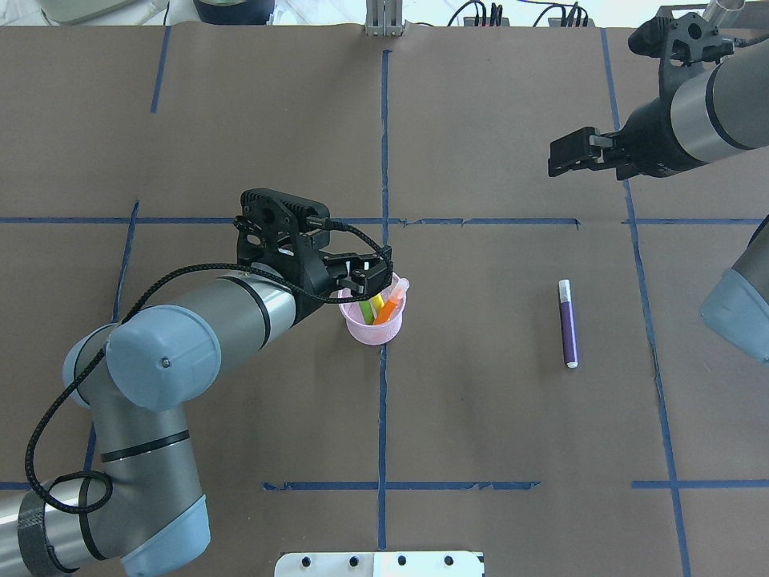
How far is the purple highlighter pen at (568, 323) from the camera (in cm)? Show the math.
Actual size ≈ 13.6 cm
Edge pixels: (565, 278), (572, 368)
Size in the image = √((572 − 565)² + (368 − 278)²) = 90 px
Focal length ≈ 560 px
Distance = focal length × actual size / size in the image = 560 × 13.6 / 90 = 84.6 cm
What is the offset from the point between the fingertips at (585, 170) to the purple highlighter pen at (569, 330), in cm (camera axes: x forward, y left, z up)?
16.5, -3.2, -20.2
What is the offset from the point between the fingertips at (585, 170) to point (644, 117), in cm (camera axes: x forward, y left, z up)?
-14.9, -0.3, 1.7
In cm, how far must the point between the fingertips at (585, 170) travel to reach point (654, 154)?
15.2
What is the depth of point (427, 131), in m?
0.96
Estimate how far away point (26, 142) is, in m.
0.94
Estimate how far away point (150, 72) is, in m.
0.99
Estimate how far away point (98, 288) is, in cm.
85.1
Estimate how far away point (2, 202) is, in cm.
90.1
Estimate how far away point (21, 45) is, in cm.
102.1
